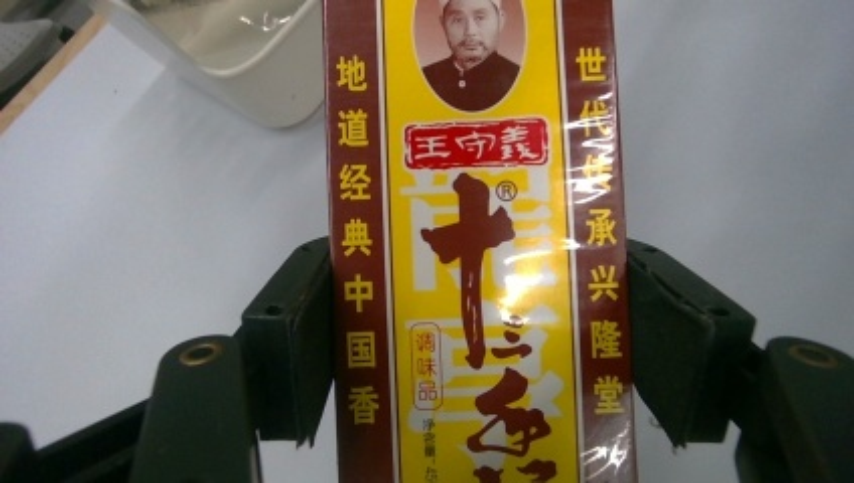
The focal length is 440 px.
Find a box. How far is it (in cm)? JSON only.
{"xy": [478, 222], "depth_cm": 7.8}
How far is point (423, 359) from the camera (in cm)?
7.8
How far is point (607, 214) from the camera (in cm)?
7.8
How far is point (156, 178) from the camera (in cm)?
23.8
